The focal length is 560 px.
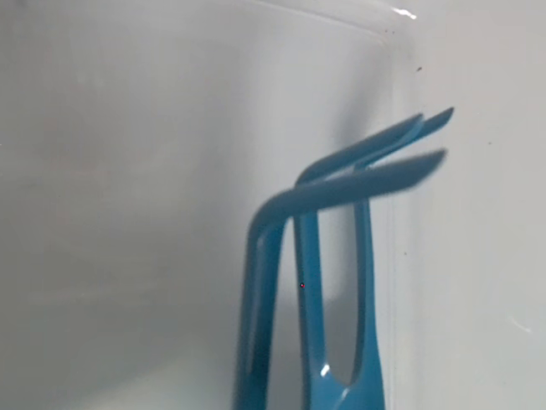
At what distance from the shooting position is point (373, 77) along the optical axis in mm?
139

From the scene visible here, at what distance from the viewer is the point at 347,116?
13.5cm

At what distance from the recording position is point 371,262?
0.14m

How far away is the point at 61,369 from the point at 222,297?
3.3 centimetres

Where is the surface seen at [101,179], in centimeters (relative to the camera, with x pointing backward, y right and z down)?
(-10.7, -3.2, -0.5)

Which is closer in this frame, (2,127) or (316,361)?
(2,127)

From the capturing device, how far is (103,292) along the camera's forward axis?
4.31 inches

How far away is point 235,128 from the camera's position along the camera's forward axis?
0.12 metres

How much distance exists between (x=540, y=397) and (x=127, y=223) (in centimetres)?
15.0

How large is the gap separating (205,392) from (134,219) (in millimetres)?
38

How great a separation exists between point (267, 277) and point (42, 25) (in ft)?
0.21

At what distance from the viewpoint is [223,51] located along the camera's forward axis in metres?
0.12

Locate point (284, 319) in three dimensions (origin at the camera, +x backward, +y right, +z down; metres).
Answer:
(-0.129, 0.003, 0.023)

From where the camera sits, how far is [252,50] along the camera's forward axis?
120mm

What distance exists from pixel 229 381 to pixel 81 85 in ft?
0.21

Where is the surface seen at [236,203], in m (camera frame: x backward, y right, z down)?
(-0.122, -0.008, -0.001)

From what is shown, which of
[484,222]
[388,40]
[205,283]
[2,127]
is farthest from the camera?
[484,222]

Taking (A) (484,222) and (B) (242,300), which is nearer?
(B) (242,300)

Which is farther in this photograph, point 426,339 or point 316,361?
point 426,339

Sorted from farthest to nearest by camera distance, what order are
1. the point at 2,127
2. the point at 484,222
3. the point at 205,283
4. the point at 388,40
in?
the point at 484,222 → the point at 388,40 → the point at 205,283 → the point at 2,127

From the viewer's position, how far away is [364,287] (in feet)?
0.47

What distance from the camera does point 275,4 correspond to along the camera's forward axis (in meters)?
0.12

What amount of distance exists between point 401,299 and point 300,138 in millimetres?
51
